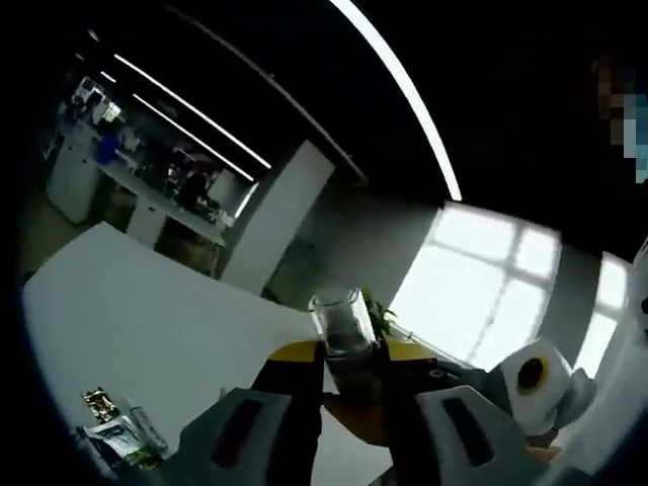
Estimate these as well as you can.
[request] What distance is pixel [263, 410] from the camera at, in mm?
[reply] Roughly 48 mm from the viewpoint.
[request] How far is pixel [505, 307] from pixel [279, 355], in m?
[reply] 2.405 m
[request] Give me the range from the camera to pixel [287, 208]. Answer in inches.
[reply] Estimated at 112.5 in.
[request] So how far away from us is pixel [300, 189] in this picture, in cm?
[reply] Approximately 289.2 cm.
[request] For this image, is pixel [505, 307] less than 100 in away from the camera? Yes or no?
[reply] Yes
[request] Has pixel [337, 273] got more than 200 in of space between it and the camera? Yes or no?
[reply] No
